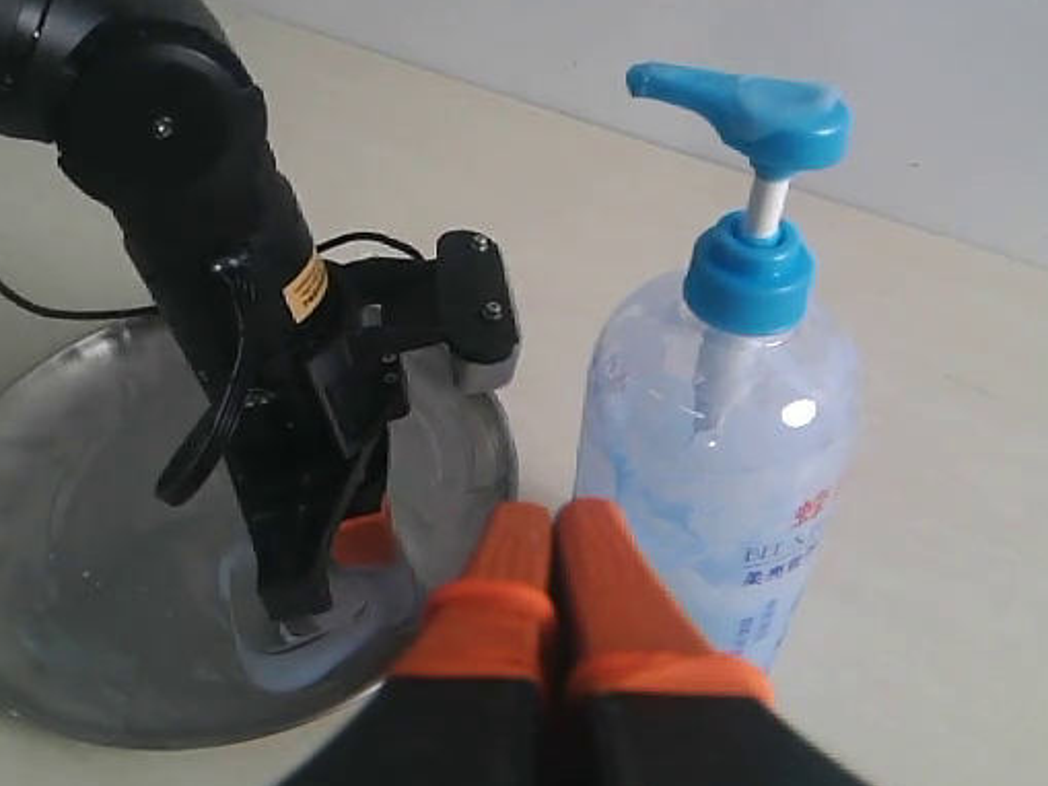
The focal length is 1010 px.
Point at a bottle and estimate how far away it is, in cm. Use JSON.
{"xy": [719, 441], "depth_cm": 29.8}
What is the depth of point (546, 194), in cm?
69.0
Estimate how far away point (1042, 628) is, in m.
0.452
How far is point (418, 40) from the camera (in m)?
0.803
